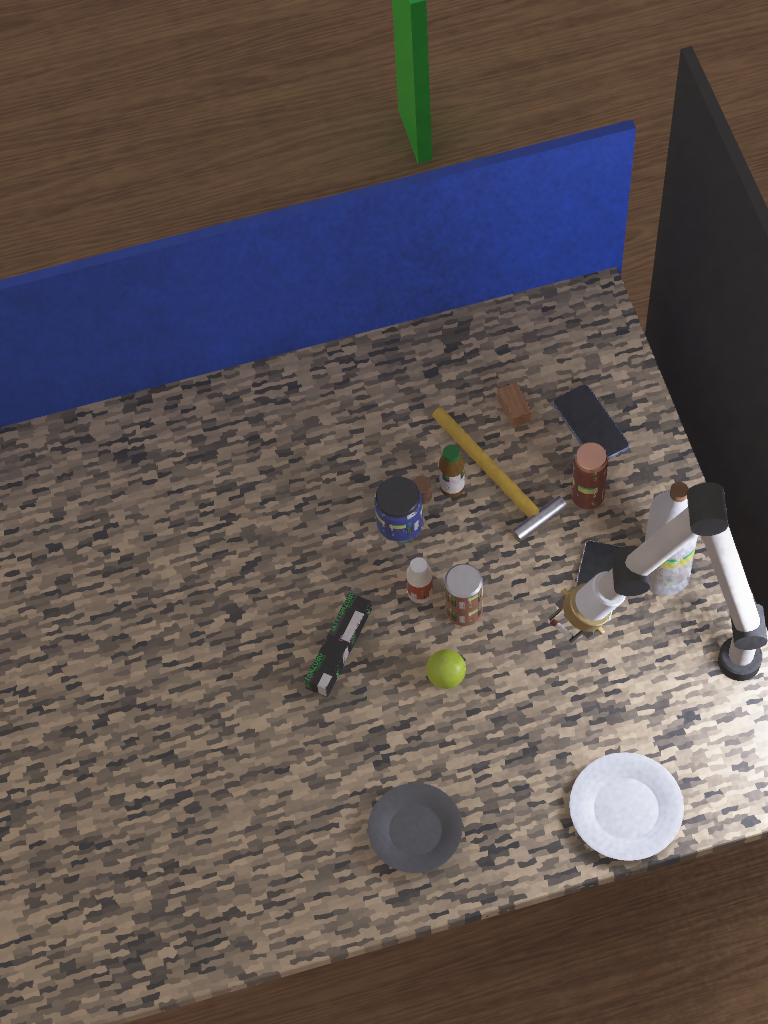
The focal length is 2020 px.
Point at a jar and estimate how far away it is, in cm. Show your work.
Position in the image: (398, 509)
Opposite edges: (396, 477), (401, 541)
Apparent span = √((401 - 396)² + (541 - 477)²) = 64 px
Real span ≈ 12.0 cm
Depth = focal length · real span / apparent span = 2020 · 12.0 / 64 = 378.8 cm
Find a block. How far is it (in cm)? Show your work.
Position in the image: (514, 404)
Opposite edges: (505, 386), (524, 423)
Apparent span = √((524 - 505)² + (423 - 386)²) = 42 px
Real span ≈ 7.9 cm
Depth = focal length · real span / apparent span = 2020 · 7.9 / 42 = 380.0 cm
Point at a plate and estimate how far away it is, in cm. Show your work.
Position in the image: (415, 828)
Opposite edges: (368, 828), (462, 828)
Apparent span = 462 - 368 = 94 px
Real span ≈ 15.8 cm
Depth = focal length · real span / apparent span = 2020 · 15.8 / 94 = 339.5 cm
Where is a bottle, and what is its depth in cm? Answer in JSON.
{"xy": [419, 581], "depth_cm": 352.4}
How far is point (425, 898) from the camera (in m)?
3.337
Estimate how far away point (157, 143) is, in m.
5.283
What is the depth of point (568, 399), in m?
3.771
